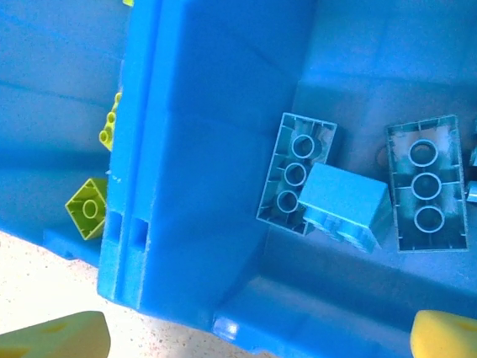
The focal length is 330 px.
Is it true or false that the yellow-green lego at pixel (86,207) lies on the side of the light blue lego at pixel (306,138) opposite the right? true
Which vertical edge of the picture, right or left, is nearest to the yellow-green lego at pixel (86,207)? left
